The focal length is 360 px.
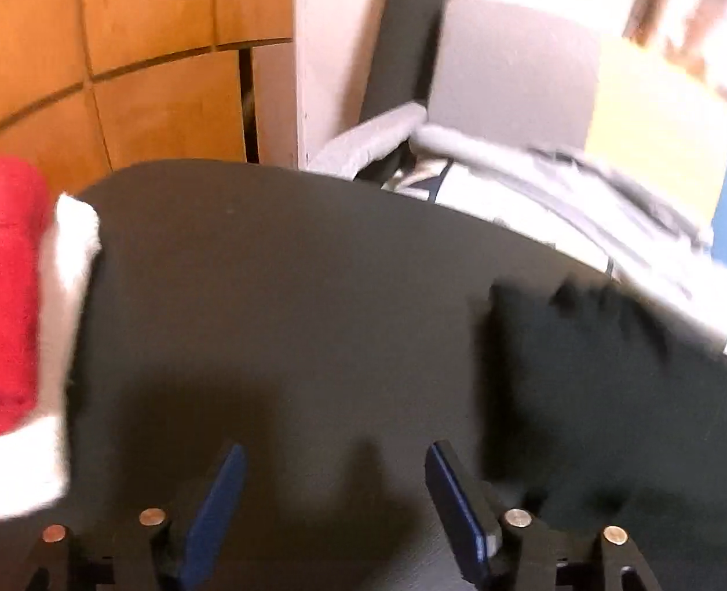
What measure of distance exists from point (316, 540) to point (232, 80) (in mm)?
990

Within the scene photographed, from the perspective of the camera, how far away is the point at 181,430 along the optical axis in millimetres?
161

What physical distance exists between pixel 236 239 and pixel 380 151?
367mm

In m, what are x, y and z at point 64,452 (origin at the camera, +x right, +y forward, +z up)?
(-0.171, 0.135, -0.084)

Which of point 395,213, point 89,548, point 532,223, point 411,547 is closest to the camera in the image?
point 89,548

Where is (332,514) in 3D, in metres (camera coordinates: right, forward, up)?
(-0.013, 0.137, -0.097)

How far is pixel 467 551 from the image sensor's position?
64 mm

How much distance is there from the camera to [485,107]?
2.264 feet

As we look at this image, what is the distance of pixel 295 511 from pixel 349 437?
46 millimetres

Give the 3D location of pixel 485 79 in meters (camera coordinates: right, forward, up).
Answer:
(0.278, 0.663, 0.492)

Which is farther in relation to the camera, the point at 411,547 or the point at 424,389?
the point at 424,389

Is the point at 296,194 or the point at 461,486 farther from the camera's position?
the point at 296,194

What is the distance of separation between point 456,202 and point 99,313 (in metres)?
0.503

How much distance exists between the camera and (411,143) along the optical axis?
67.6cm

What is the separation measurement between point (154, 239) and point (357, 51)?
0.995m

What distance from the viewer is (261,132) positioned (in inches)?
38.31

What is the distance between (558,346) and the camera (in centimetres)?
19.3

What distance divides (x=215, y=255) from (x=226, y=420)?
0.153 m

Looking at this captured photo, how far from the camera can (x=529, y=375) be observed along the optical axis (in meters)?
0.180

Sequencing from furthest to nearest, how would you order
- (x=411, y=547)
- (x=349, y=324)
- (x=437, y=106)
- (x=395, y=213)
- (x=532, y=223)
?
(x=437, y=106) > (x=532, y=223) > (x=395, y=213) > (x=349, y=324) > (x=411, y=547)

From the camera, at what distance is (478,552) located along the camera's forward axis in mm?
59

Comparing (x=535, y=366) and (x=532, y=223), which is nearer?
(x=535, y=366)

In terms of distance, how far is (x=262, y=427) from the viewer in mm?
167
